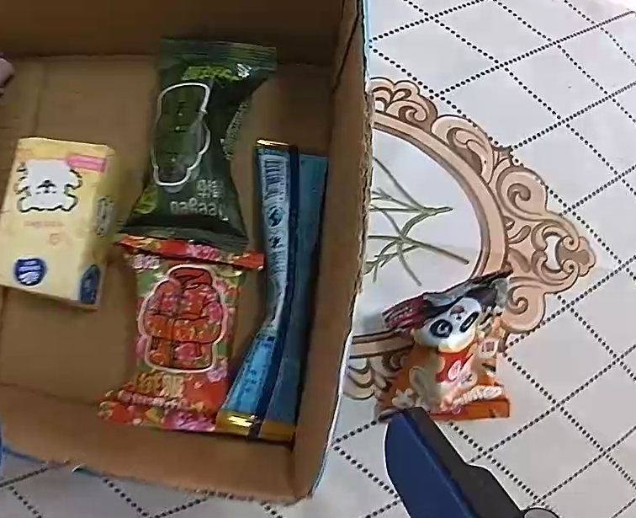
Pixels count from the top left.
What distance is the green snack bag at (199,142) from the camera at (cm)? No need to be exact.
27 cm
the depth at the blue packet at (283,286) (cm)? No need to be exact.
28 cm
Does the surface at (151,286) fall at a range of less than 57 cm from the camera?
yep
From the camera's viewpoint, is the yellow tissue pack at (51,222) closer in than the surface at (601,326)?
yep
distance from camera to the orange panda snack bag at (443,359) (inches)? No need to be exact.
11 in
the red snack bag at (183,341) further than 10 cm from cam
yep
